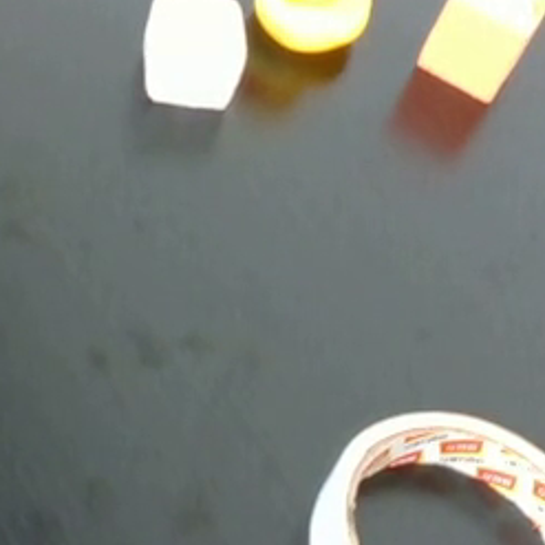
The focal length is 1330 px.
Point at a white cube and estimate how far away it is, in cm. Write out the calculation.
Position in the image: (193, 38)
Endpoints: (143, 40), (245, 57)
Apparent span = √((245 − 143)² + (57 − 40)²) = 103 px
Real span ≈ 3.7 cm
Depth = focal length × real span ÷ apparent span = 1330 × 3.7 ÷ 103 = 47.8 cm
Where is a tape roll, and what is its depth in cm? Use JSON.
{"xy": [473, 446], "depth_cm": 41.5}
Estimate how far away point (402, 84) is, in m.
0.523
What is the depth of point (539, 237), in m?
0.493
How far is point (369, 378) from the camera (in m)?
0.436
